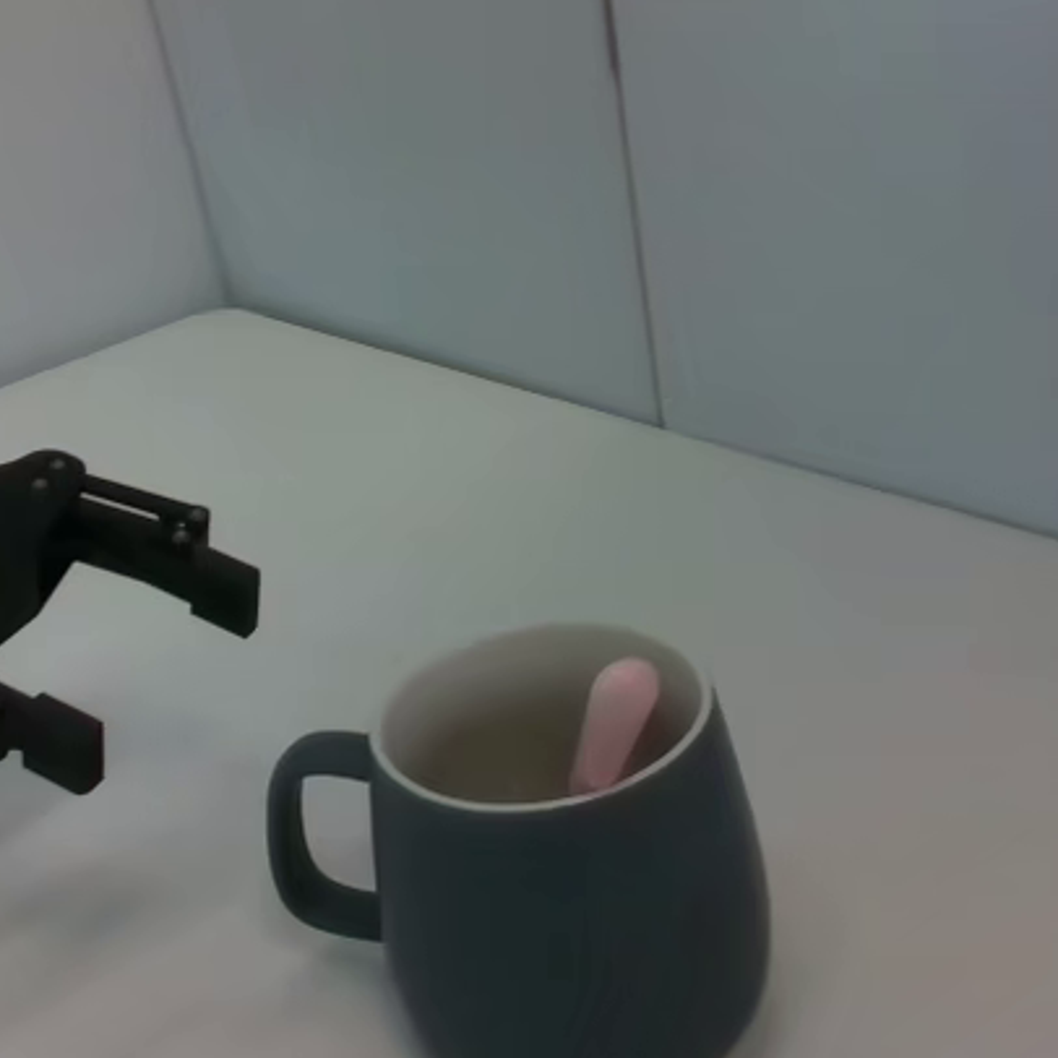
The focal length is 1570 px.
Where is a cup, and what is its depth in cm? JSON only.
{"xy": [556, 926], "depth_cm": 33.9}
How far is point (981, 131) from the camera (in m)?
0.503
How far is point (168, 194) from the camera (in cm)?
96.5
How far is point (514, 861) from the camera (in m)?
0.336
